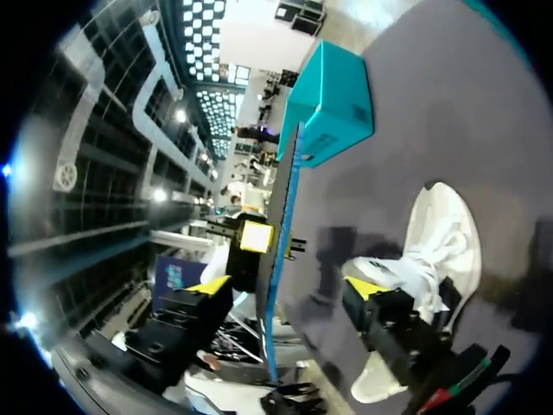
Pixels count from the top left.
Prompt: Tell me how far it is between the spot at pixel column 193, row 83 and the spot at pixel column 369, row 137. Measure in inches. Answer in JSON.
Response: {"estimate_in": 334.0}

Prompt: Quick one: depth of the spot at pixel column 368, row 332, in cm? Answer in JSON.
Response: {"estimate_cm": 6.7}

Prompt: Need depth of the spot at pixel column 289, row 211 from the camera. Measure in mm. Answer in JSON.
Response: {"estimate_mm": 110}

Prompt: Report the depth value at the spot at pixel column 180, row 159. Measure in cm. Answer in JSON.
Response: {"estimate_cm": 678.9}

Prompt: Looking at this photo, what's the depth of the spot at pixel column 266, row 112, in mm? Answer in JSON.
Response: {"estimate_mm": 5917}

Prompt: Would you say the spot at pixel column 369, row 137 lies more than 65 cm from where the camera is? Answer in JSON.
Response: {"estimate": false}

